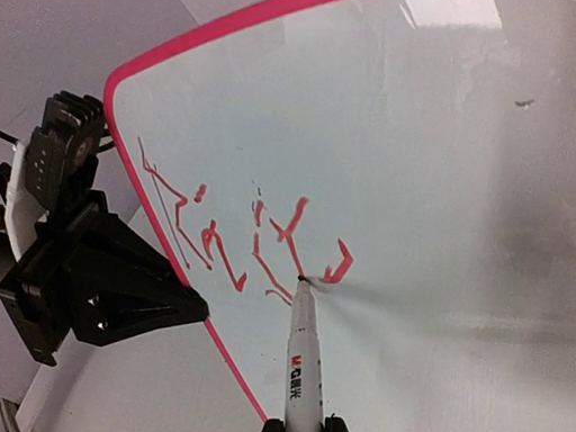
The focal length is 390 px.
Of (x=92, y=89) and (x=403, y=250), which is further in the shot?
(x=92, y=89)

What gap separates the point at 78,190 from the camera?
183 mm

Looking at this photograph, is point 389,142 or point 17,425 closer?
point 389,142

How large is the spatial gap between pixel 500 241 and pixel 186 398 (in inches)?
14.30

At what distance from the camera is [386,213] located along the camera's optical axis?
115mm

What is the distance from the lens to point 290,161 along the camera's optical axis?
12.3 cm

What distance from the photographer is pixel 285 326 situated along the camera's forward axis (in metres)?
0.174

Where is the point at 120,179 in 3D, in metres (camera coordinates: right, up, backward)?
(-0.281, 0.063, -0.612)

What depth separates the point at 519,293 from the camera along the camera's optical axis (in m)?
0.104

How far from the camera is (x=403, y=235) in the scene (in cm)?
11.6

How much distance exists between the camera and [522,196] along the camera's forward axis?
0.293ft

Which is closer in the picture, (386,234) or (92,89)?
(386,234)

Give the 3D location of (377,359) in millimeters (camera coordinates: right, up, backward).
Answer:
(38, -61, -154)

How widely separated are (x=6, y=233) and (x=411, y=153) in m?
0.232

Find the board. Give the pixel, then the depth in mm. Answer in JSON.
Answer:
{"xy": [461, 192], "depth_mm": 99}

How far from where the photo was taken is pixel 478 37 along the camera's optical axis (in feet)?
0.246

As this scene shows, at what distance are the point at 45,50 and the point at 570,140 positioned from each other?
633 mm

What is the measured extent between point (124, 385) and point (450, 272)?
1.435 feet

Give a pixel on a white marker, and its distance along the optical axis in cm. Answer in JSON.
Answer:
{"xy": [302, 360], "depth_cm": 10.7}
